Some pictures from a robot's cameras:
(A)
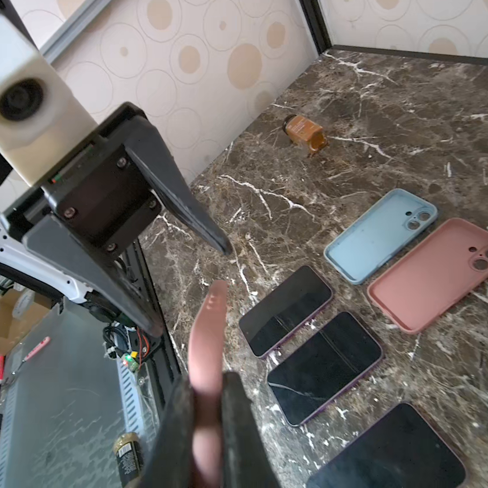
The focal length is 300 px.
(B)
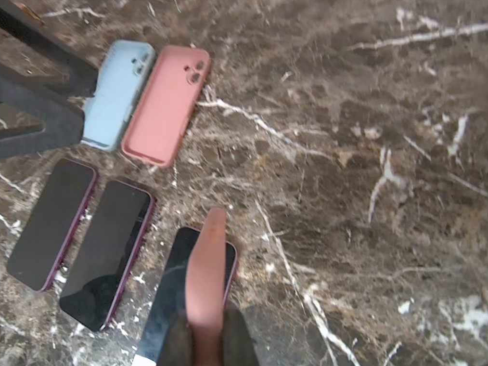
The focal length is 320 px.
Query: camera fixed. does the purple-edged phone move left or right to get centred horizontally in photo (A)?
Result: Left.
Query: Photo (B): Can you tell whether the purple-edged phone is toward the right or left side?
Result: Left.
